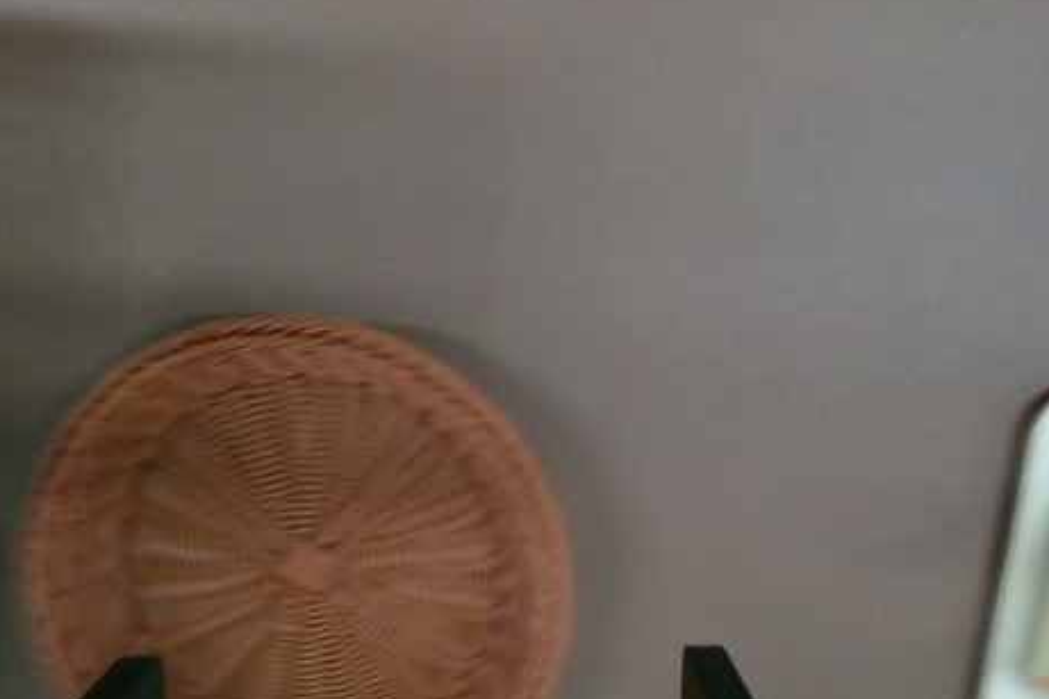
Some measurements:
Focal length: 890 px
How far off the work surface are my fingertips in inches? 13.3
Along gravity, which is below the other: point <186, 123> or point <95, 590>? point <186, 123>
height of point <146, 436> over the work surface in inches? 0.8
